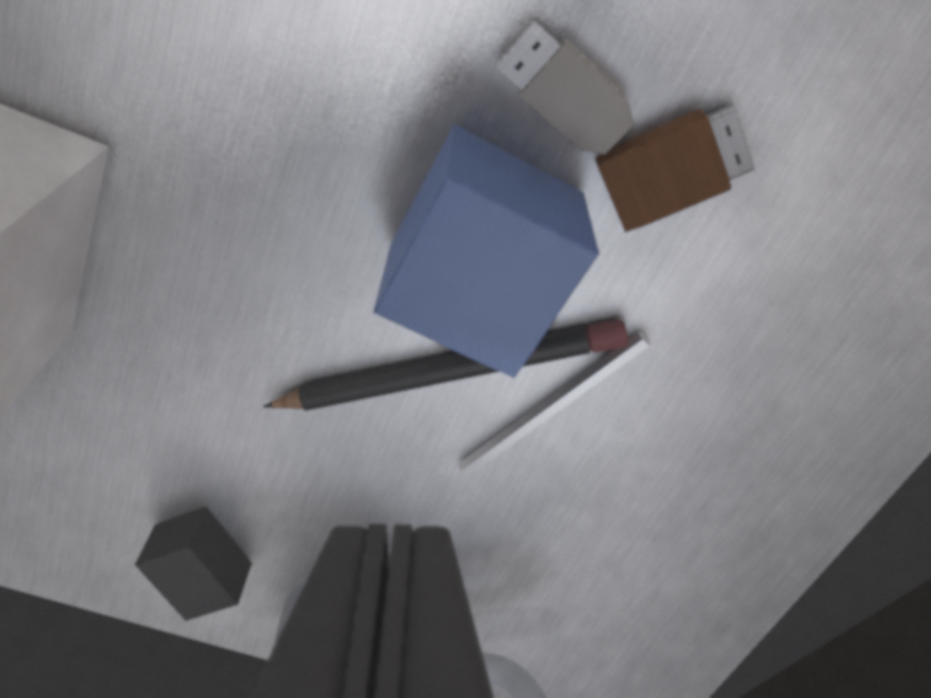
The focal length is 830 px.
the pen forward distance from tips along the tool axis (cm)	13
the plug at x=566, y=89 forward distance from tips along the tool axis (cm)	13
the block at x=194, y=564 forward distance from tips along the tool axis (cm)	12
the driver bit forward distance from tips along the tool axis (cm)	13
